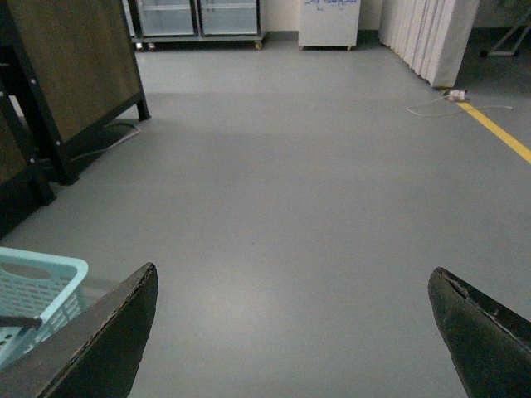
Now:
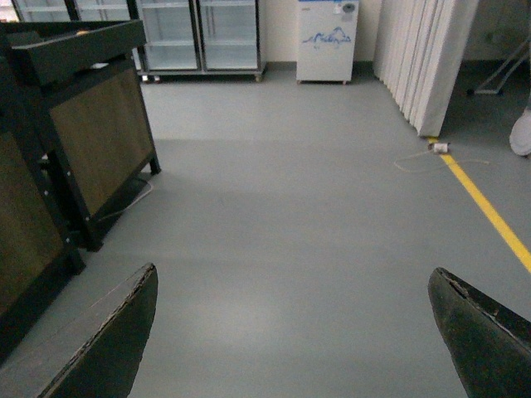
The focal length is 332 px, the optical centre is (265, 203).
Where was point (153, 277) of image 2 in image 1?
on the gripper
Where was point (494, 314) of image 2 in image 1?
on the gripper
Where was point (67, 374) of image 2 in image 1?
on the gripper
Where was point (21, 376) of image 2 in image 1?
on the gripper
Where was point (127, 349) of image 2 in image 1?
on the gripper
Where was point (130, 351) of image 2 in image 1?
on the gripper
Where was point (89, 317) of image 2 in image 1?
on the gripper
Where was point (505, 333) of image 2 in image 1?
on the gripper
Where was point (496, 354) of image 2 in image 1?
on the gripper
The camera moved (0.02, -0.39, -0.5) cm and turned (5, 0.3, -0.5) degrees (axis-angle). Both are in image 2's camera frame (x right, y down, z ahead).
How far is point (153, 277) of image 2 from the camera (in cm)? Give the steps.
Match in image 1: it moves with the camera, so can't triangulate
Depth by eye ~ 9.5 cm
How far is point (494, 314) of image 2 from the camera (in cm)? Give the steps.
Match in image 1: it moves with the camera, so can't triangulate
Depth by eye ~ 7.6 cm
